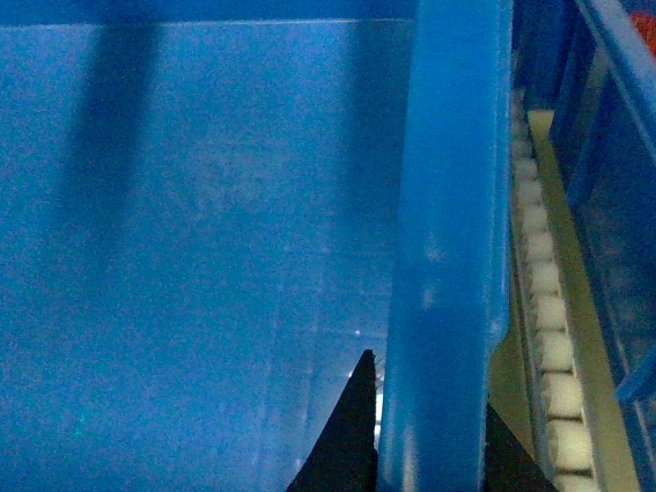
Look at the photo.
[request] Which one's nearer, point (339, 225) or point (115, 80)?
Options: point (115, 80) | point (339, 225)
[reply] point (339, 225)
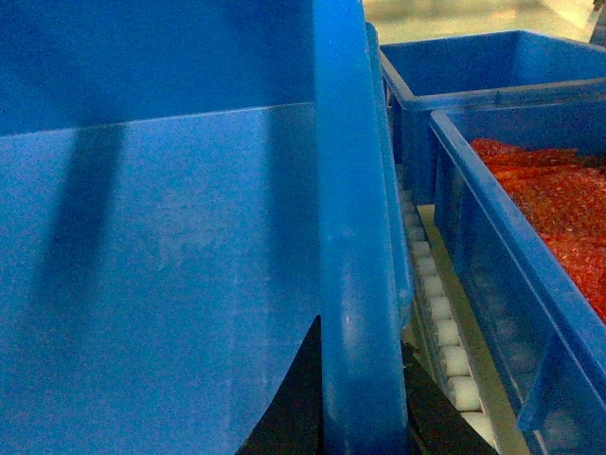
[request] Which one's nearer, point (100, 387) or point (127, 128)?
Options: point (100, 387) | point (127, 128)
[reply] point (100, 387)
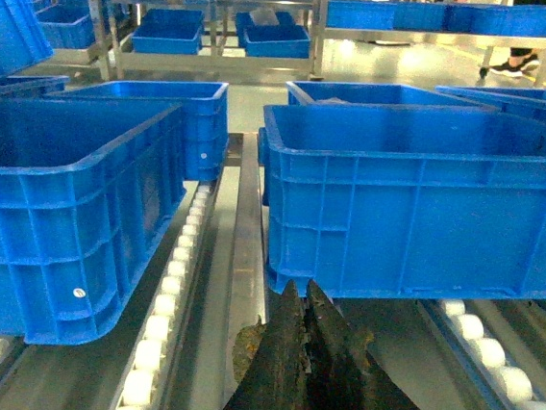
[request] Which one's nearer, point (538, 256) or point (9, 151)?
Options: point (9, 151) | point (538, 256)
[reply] point (538, 256)
